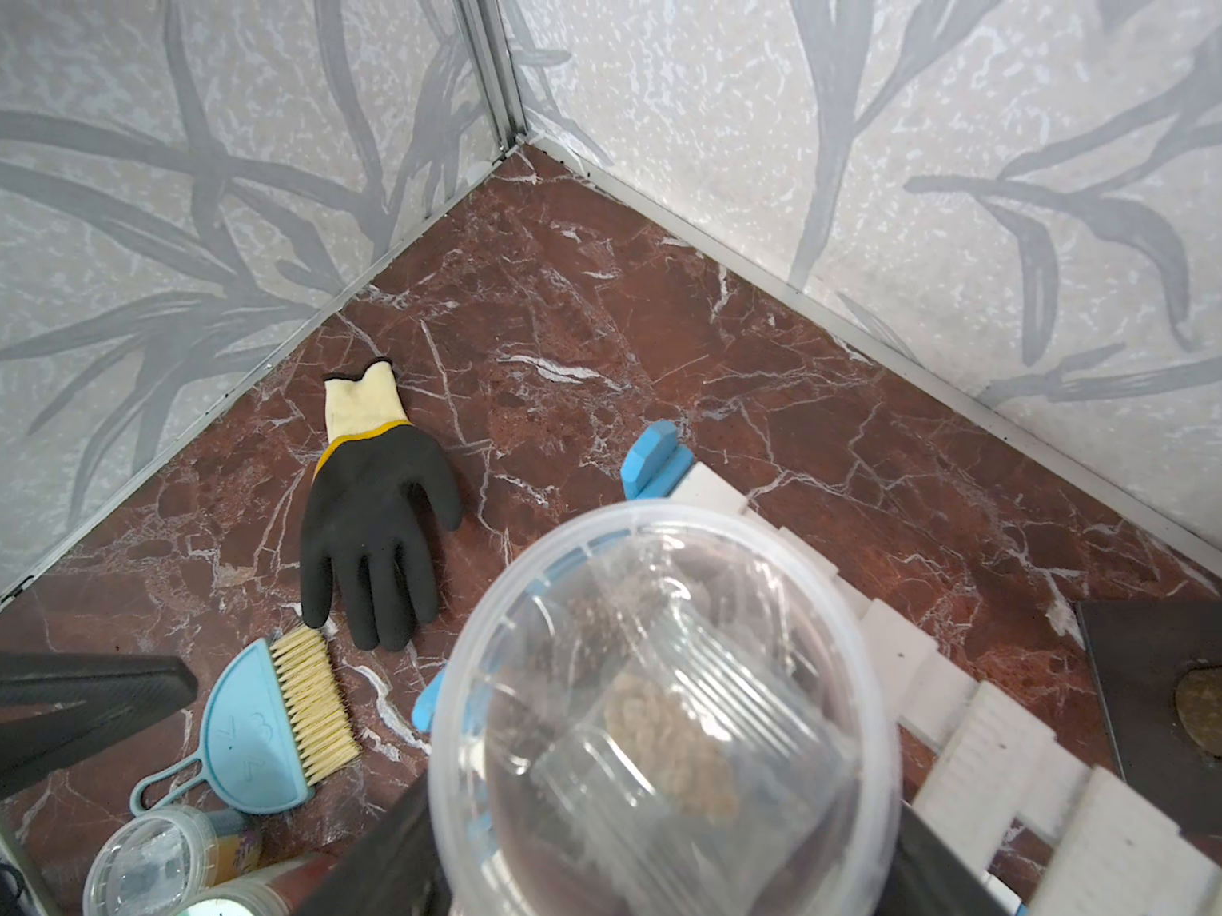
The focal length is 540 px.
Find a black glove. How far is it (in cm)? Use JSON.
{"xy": [361, 534], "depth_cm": 42.7}
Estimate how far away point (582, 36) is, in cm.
50.0
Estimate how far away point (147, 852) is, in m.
0.327
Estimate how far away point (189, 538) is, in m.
0.462
